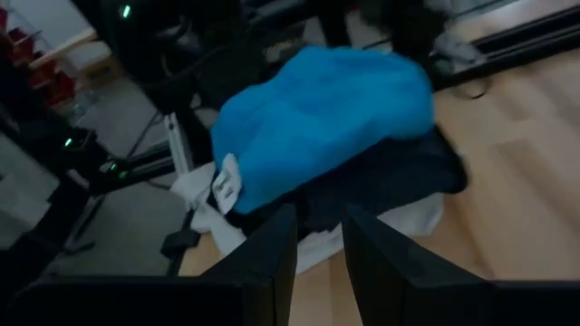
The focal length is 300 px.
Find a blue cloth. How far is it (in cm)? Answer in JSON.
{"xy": [345, 99], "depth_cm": 21.6}
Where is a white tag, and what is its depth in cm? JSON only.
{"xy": [227, 186], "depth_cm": 22.8}
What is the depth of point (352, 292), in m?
0.274
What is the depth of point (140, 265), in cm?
165.6
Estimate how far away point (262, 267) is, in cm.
6.1
